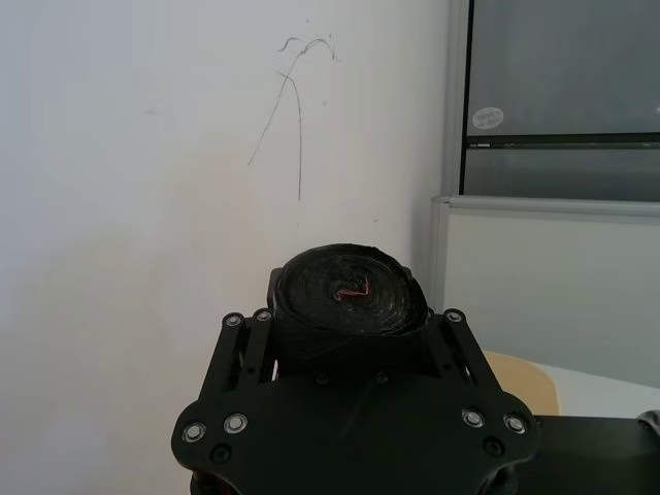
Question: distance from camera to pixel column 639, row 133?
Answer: roughly 109.6 centimetres

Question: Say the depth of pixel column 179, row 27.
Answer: roughly 29.5 centimetres

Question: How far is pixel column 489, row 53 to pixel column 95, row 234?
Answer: roughly 126.6 centimetres

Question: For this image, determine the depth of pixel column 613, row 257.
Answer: roughly 85.9 centimetres

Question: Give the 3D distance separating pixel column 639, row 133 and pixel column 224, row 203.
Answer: roughly 121.8 centimetres

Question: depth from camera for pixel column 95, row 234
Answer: roughly 25.2 centimetres

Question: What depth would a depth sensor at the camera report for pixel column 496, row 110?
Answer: roughly 122.7 centimetres

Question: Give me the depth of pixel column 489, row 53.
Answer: roughly 120.5 centimetres

